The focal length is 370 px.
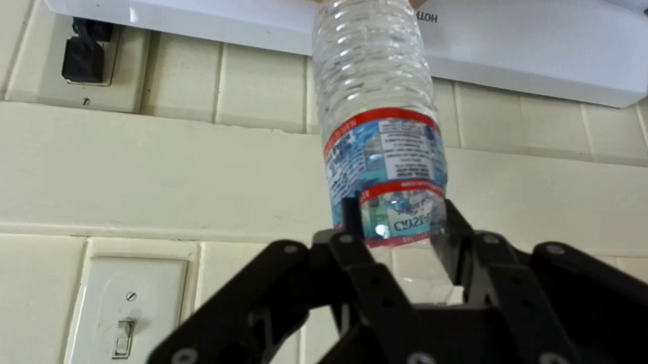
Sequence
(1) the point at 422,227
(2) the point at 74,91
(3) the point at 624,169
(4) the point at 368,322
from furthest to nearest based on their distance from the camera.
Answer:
1. (3) the point at 624,169
2. (2) the point at 74,91
3. (1) the point at 422,227
4. (4) the point at 368,322

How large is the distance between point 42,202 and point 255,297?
263 mm

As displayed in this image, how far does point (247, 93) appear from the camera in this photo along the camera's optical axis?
350mm

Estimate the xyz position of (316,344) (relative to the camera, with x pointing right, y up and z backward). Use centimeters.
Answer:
(-0.8, -12.6, -29.1)

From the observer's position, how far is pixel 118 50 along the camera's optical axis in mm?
324

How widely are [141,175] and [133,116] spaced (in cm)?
5.2

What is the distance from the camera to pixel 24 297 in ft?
0.865

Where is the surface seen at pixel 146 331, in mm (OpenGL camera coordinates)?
(-131, -108, -271)

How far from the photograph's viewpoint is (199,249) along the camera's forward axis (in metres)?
0.297

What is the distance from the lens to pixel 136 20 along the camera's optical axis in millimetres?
307

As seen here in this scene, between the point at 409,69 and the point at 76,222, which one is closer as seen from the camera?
the point at 409,69

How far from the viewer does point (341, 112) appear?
6.74 inches

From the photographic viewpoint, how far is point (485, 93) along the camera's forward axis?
0.412 m

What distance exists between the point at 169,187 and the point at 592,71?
441mm

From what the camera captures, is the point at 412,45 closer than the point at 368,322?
No

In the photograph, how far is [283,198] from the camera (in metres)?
0.315

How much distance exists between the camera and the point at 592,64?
398mm

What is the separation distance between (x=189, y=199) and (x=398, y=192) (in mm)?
203

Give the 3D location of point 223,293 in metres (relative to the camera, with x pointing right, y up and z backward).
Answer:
(-0.027, -0.029, -0.098)

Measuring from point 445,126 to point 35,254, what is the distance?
14.71 inches

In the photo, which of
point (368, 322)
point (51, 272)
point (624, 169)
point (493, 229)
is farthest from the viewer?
point (624, 169)

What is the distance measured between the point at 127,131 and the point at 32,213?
0.088 m

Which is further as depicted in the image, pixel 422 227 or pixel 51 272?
pixel 51 272
